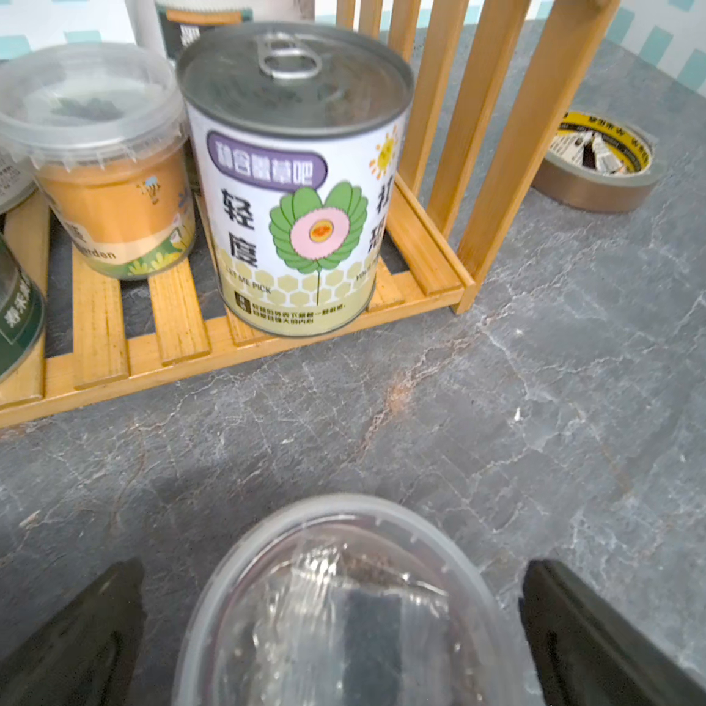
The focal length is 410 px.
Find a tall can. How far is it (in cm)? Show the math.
Pixel: (299, 95)
Opposite edges: (203, 194), (398, 156)
Size in the image = sqrt((398 - 203)**2 + (194 - 156)**2) = 199 px
Actual size ~ 6.4 cm
Depth = focal length * actual size / size in the image = 410 * 6.4 / 199 = 13.2 cm
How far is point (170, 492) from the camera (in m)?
0.159
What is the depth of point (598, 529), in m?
0.163
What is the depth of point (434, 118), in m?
0.212
